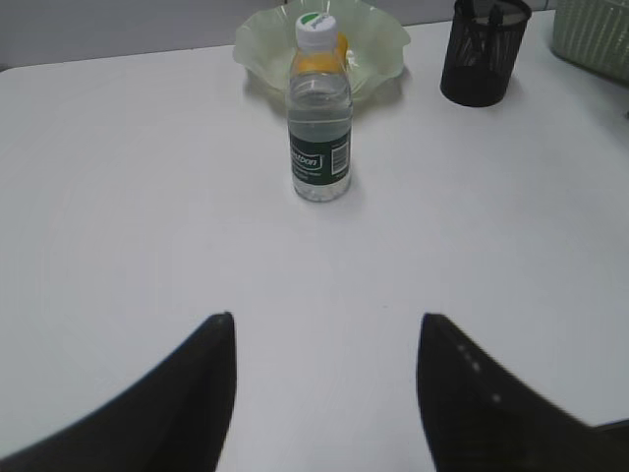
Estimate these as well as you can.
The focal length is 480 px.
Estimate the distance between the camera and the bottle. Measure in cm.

41.2

